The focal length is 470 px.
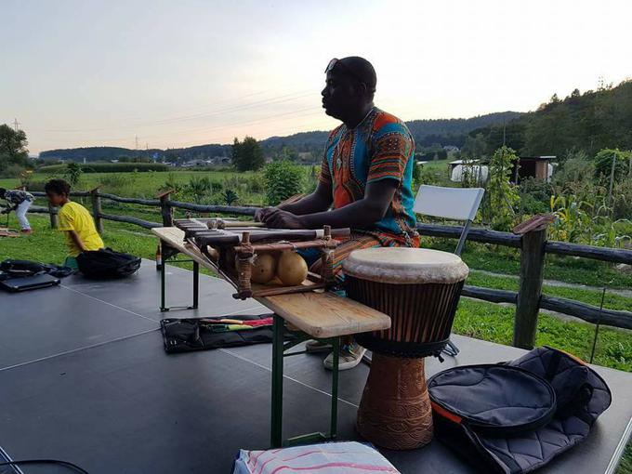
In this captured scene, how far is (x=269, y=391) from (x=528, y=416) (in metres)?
1.13

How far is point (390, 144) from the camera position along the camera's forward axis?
2109 mm

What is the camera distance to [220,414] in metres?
2.06

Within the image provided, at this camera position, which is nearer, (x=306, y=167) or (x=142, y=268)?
(x=142, y=268)

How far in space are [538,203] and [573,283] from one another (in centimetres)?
435

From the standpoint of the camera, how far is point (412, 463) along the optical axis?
170 cm

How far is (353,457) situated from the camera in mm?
1303

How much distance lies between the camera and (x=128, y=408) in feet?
6.88

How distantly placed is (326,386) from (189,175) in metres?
23.6

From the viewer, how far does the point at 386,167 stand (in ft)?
6.79

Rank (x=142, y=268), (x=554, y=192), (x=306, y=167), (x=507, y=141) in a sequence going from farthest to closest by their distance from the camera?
(x=507, y=141) > (x=306, y=167) > (x=554, y=192) > (x=142, y=268)

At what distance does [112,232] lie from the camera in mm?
9750

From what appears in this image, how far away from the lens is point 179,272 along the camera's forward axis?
16.0 feet

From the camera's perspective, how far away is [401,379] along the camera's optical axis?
1.76 m

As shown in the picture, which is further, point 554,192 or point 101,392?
point 554,192

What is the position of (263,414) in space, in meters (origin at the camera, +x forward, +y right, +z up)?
(2.05, -0.23, -0.77)

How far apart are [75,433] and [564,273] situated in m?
6.43

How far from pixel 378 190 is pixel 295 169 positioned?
37.9ft

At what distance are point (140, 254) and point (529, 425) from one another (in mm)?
6254

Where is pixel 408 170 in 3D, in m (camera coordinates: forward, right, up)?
(2.28, 0.45, 0.32)

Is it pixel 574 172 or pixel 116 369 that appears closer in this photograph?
pixel 116 369

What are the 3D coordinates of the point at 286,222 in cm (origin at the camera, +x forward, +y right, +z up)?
(212, -13, 6)

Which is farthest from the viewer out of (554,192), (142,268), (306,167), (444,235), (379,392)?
(306,167)
